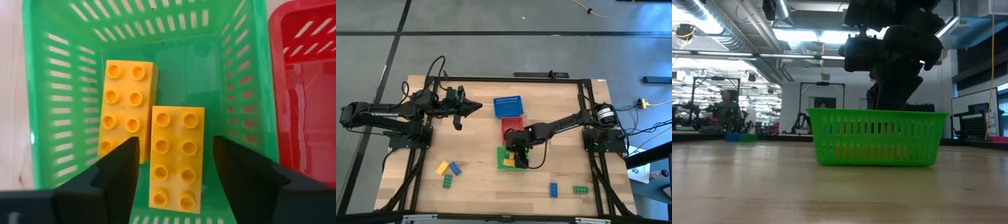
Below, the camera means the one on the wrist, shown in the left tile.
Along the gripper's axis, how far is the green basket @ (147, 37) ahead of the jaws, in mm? ~51mm
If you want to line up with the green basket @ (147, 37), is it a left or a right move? Left
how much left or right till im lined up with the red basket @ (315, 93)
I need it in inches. Right by 3.4in
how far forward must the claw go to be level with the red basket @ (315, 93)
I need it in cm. ~2.4cm
